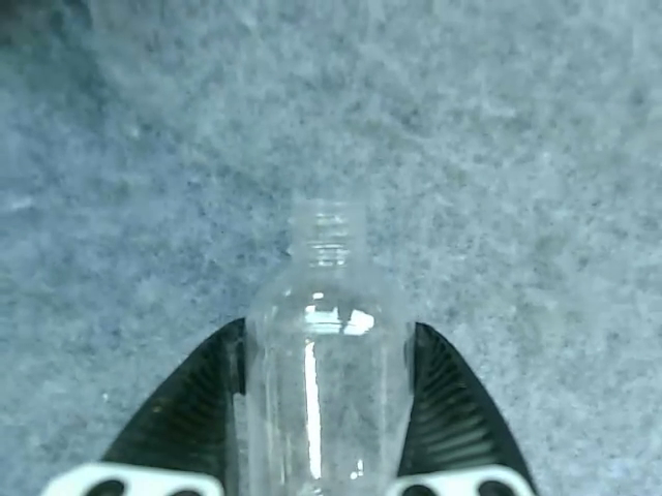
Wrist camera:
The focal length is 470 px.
> If I'm looking through this camera, how far away is the surface at (4, 273) in inches? A rough figure will do. Format: JSON
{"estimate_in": 5}
